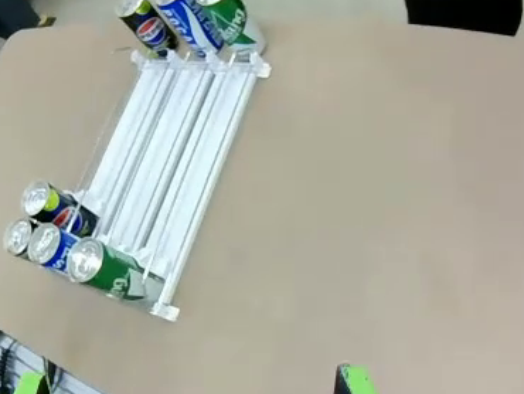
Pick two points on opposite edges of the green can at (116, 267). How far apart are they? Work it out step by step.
Actual size ≈ 5.0 cm
Edge pixels: (106, 294), (123, 253)
Apparent size = √((123 - 106)² + (294 - 253)²) = 44 px
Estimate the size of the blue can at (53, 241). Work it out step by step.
Actual size ≈ 4.7 cm
Edge pixels: (44, 265), (58, 228)
Apparent size = √((58 - 44)² + (265 - 228)²) = 40 px
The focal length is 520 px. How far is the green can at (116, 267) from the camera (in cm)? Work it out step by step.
Distance from the camera = focal length · actual size / apparent size = 520 · 5.0 / 44 = 59.1 cm
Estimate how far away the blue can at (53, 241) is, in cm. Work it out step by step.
Distance from the camera = focal length · actual size / apparent size = 520 · 4.7 / 40 = 61.1 cm
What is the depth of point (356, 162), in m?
0.605
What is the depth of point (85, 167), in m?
0.821
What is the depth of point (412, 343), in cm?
50.1
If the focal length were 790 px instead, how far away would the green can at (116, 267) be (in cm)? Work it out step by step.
Distance from the camera = focal length · actual size / apparent size = 790 · 5.0 / 44 = 89.8 cm
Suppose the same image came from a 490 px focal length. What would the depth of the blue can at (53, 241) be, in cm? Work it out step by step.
Distance from the camera = focal length · actual size / apparent size = 490 · 4.7 / 40 = 57.6 cm
